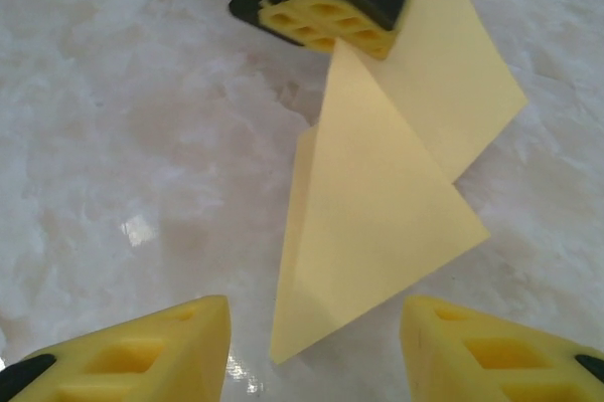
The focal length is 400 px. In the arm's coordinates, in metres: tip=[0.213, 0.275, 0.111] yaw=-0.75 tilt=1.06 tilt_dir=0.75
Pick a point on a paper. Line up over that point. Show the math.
Paper: pixel (380, 212)
Spot straight below the gripper: (287, 372)
Error right in the image ≈ 0.026 m
Error up in the image ≈ 0.044 m
Image right, in the arm's axes = (cos(yaw), sin(yaw)) = (cos(-0.75), sin(-0.75)) = (0.732, -0.682)
Image up, in the arm's axes = (-sin(yaw), cos(yaw)) = (0.682, 0.732)
Move = error right · image right + error up · image up = 0.026 · (0.732, -0.682) + 0.044 · (0.682, 0.732) = (0.049, 0.014) m
Target = tip + move = (0.213, 0.275) + (0.049, 0.014) = (0.262, 0.289) m
Length of the move = √(0.049² + 0.014²) = 0.051 m
Lined up to begin with (within 0.02 m)? 0.051 ≥ 0.02, so no
